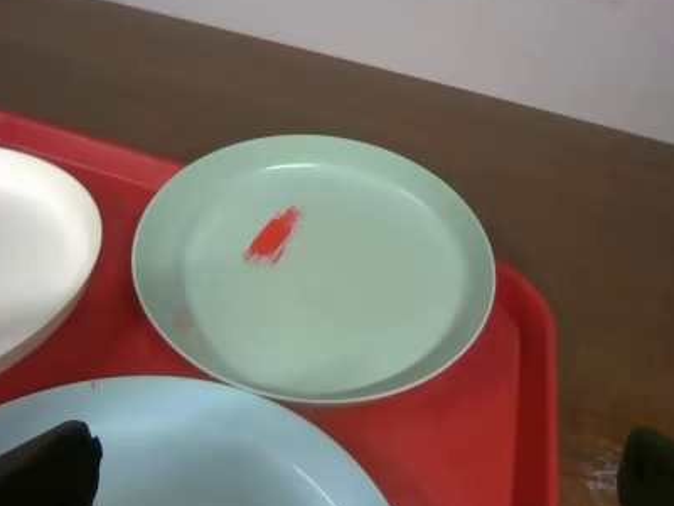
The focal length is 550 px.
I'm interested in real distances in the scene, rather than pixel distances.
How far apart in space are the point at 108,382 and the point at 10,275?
0.354ft

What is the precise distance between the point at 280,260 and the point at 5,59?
1.118 feet

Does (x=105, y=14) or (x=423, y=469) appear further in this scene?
(x=105, y=14)

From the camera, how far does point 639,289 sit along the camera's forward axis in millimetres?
353

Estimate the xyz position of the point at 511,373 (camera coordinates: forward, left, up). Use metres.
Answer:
(0.277, -0.089, -0.062)

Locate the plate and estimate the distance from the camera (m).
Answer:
(209, 454), 0.218 m

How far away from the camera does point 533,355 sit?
10.94 inches

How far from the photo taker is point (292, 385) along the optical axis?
25.1cm

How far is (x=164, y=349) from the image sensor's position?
10.24 inches

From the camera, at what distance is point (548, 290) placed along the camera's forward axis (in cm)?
33.7

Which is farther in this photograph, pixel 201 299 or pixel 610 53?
pixel 610 53

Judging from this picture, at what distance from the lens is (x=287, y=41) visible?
23.29 inches

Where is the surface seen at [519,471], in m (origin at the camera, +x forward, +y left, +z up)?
(0.235, -0.080, -0.095)

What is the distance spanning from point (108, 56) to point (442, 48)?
12.72 inches

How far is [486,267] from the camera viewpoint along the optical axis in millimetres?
296

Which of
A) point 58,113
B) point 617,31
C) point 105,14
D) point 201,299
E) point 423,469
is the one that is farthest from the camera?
point 105,14

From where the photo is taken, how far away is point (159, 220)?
0.296 meters

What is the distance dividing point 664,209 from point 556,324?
0.204 metres
